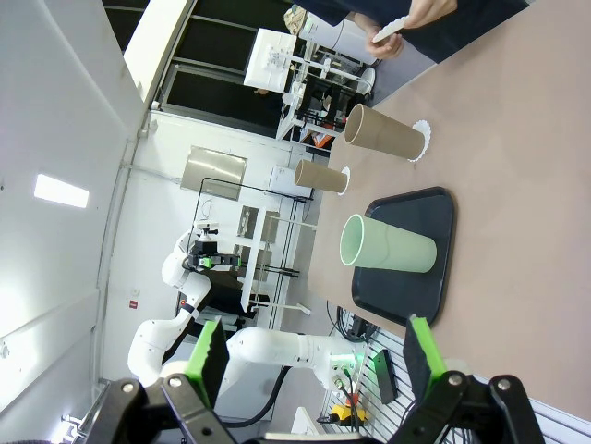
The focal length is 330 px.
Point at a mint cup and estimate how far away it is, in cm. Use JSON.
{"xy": [372, 244], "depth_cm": 51.0}
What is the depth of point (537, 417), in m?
0.38
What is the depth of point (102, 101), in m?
2.77
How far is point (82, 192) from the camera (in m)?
2.83
